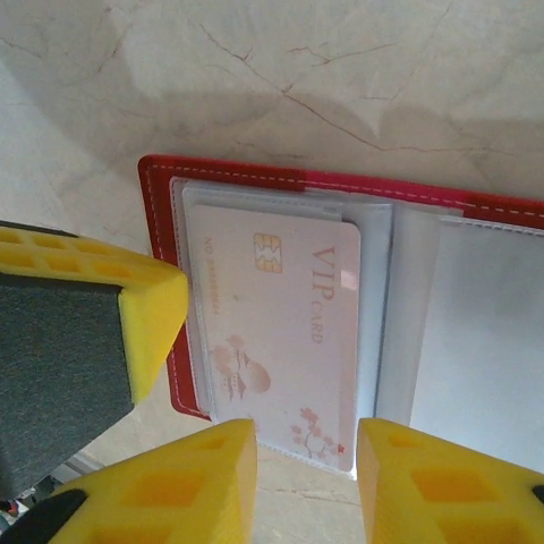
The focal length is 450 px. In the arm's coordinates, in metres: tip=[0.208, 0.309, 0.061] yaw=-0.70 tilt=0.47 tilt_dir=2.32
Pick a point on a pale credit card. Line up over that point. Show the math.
Pale credit card: at (281, 329)
Going straight down, the gripper lands at: (370, 345)
Offset right in the picture ≈ -0.029 m
Offset up in the picture ≈ -0.002 m
Picture right, in the arm's axes = (cos(yaw), sin(yaw)) = (cos(-0.70), sin(-0.70)) = (0.765, -0.644)
Picture up, in the arm's axes = (-sin(yaw), cos(yaw)) = (0.644, 0.765)
Move = offset right × picture right + offset up × picture up = -0.029 × (0.765, -0.644) + (-0.002) × (0.644, 0.765) = (-0.023, 0.017) m
Target = tip + move = (0.208, 0.309) + (-0.023, 0.017) = (0.185, 0.326) m
Length of the move = √((-0.023)² + 0.017²) = 0.029 m
Lined up already (within 0.02 m)? 0.029 ≥ 0.02, so no
